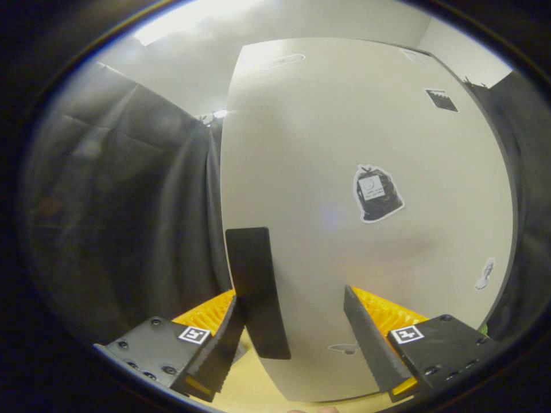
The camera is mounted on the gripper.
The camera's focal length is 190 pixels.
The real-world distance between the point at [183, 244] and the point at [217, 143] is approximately 615 millimetres.
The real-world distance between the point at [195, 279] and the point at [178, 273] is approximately 94 millimetres.
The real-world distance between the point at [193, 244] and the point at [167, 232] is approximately 145 millimetres.
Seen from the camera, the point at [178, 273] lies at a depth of 678 millimetres.
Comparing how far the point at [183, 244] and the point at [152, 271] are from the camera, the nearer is the point at [152, 271].
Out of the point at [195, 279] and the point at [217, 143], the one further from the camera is the point at [217, 143].
